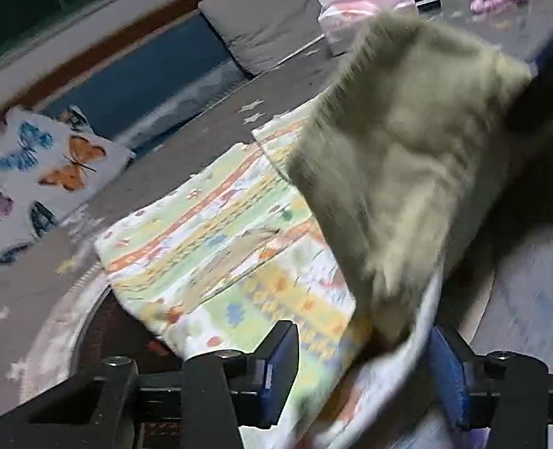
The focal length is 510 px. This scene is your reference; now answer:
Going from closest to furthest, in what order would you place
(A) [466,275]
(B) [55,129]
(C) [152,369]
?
(A) [466,275], (C) [152,369], (B) [55,129]

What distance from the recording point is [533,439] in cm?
6.5

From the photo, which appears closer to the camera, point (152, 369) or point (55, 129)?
point (152, 369)

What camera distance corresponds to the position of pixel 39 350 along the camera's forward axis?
1.142 feet

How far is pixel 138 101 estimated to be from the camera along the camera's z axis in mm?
1942

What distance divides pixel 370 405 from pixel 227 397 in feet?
0.300

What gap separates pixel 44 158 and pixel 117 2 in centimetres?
132.7

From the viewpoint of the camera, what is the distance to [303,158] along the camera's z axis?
0.160m

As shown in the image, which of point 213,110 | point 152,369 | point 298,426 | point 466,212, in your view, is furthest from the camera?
point 213,110

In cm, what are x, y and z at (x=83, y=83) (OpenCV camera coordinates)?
(-77.5, -54.0, 182.9)

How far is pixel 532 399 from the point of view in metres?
0.078

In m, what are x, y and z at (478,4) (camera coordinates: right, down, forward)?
(0.247, -0.281, 0.557)

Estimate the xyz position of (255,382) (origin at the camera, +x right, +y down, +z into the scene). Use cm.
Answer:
(-0.5, 3.3, 10.3)

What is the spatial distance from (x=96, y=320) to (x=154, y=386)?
10.89 inches

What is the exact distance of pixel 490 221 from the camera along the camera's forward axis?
24.3 centimetres

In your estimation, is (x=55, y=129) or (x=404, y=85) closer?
(x=404, y=85)

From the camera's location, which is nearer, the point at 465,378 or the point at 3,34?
the point at 465,378

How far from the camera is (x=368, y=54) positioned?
172 millimetres

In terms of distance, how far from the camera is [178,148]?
58.5 centimetres

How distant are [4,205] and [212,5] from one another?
3.938 feet

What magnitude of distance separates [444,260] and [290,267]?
10.4 cm

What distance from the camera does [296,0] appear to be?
2.100 m

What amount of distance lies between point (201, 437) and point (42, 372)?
30.5 centimetres
